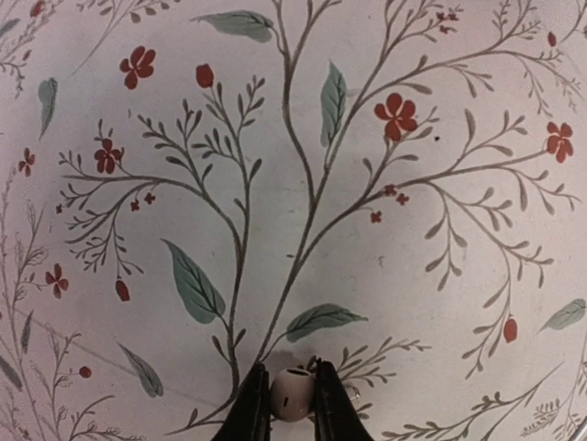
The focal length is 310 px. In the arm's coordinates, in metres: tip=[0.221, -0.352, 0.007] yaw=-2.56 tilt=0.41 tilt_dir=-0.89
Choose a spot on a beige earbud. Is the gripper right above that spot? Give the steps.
Beige earbud: at (292, 388)
Going straight down, the gripper lands at: (292, 365)
Offset right in the picture ~ 0.000 m
Offset up in the picture ~ 0.006 m, after correcting for the viewing angle (in raw pixels, the point is below the landing spot)
Picture right, in the arm's axes = (cos(yaw), sin(yaw)) = (cos(-2.56), sin(-2.56)) = (-0.836, -0.549)
Picture up, in the arm's axes = (-sin(yaw), cos(yaw)) = (0.549, -0.836)
Move = offset right * picture right + offset up * picture up = 0.000 * (-0.836, -0.549) + 0.006 * (0.549, -0.836) = (0.003, -0.005) m
New position = tip + move = (0.221, -0.352) + (0.003, -0.005) = (0.224, -0.357) m
Length of the move = sqrt(0.003**2 + (-0.005)**2) = 0.006 m
Lined up (within 0.02 m)? 0.006 < 0.02, so yes
